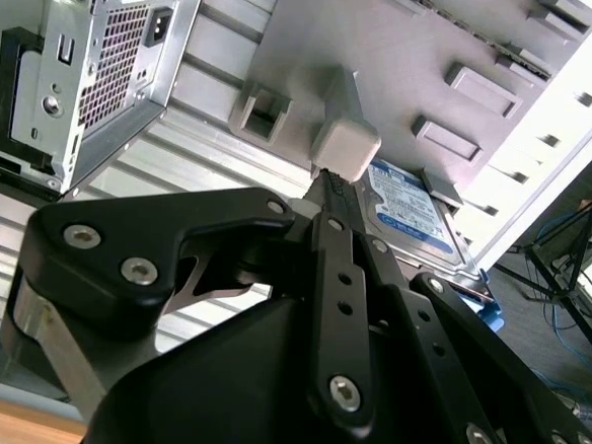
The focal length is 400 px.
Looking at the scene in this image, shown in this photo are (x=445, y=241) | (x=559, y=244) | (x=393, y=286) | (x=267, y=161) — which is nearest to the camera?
(x=393, y=286)

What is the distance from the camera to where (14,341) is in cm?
8.4

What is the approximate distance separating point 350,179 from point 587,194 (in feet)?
4.570

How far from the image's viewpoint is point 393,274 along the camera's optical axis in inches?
4.41

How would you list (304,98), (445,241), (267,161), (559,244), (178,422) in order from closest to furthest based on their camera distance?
(178,422) < (445,241) < (304,98) < (267,161) < (559,244)

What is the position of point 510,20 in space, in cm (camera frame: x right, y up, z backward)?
(15.8, 14.8, -28.9)

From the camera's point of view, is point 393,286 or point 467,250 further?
point 467,250

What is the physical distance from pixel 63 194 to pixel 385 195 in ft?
0.656

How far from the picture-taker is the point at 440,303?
0.359 ft

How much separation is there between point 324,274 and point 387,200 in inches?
7.86

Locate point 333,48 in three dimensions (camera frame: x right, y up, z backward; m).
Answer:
(0.029, 0.134, -0.308)

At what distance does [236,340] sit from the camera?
7.3cm

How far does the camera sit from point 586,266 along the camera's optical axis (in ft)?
4.079

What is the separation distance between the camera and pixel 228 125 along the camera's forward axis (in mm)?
351

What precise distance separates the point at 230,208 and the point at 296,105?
248 mm

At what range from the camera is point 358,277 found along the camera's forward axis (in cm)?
9.7

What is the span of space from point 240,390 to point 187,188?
0.342 m

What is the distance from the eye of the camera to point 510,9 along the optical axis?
0.937ft

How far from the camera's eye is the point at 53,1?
15.3cm

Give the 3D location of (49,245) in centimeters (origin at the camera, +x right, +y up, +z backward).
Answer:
(-4.3, -0.4, -7.0)

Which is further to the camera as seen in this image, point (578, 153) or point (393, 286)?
point (578, 153)

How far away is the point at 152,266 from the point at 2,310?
53.2 centimetres

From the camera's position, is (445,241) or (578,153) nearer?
(445,241)
